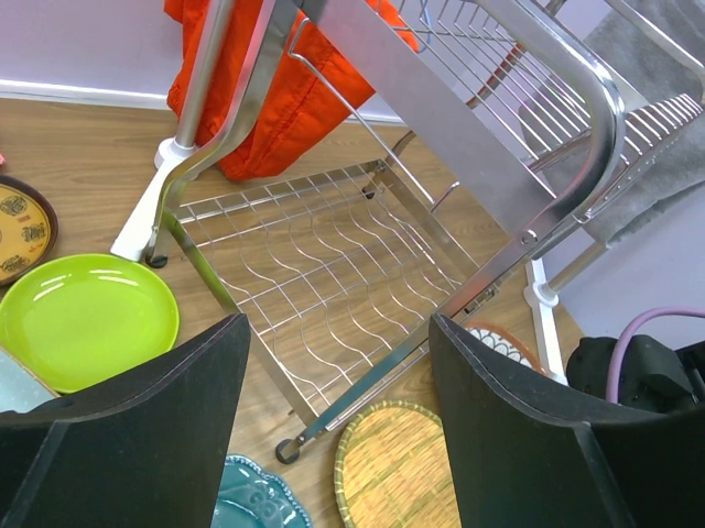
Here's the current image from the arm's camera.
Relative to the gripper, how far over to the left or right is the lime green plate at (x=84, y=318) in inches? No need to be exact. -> left 10 inches
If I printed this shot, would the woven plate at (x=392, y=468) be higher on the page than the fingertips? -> no
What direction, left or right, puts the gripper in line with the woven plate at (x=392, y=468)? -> right
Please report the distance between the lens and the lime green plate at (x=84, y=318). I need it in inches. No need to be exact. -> about 17 inches
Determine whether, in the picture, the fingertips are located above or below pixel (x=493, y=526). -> above
